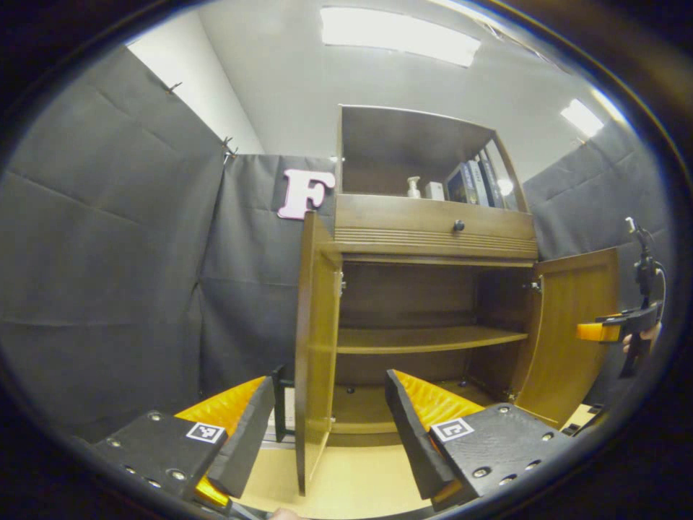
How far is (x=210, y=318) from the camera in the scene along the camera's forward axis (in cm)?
49.6

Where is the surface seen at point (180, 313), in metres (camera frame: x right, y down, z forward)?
(-0.421, 0.156, 0.465)

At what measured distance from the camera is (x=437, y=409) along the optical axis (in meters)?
0.086

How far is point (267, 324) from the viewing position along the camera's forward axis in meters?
0.521

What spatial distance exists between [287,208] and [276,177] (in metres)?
0.125

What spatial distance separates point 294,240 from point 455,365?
0.515 metres

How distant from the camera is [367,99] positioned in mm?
1037

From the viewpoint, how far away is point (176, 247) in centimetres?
45.9

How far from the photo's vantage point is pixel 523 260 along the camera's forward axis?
0.871 ft

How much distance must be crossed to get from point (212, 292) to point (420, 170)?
2.025 ft

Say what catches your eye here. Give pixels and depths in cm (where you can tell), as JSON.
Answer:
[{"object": "small bottle", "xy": [413, 188], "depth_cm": 40.7}, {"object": "black handle", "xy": [279, 404]}, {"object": "brown wooden shoe cabinet", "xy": [436, 230], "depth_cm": 29.5}]

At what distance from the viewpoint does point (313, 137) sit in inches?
52.90

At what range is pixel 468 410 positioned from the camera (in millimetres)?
77

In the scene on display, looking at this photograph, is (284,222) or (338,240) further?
(284,222)

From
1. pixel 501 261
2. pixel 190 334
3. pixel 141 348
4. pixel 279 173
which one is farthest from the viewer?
pixel 279 173

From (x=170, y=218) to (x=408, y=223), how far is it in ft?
1.766

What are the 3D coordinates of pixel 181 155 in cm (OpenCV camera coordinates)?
(-45.0, -33.5, 45.5)

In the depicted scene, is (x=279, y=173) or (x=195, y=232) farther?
(x=279, y=173)
